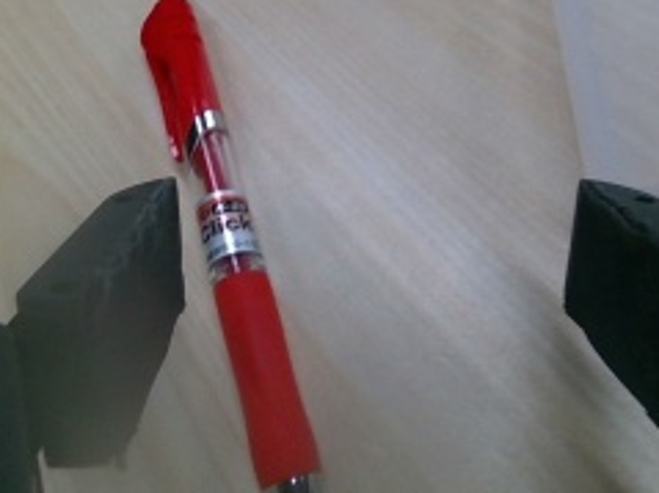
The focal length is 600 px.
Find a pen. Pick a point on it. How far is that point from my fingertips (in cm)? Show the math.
Where the fingertips would meet: pixel (368, 227), depth ≈ 11.2 cm
Pen: pixel (285, 453), depth ≈ 10.1 cm
Forward = object depth - fingertip depth = 10.1 - 11.2 = -1.1 cm
Right of the fingertips ≈ -1.5 cm
Down from the fingertips ≈ 3.8 cm
Total distance = √(forward² + right² + down²) = √((-1.1)² + (-1.5)² + 3.8²) = 4.2 cm
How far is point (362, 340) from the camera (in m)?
0.118
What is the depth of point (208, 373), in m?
0.120
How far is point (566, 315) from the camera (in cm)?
11.5
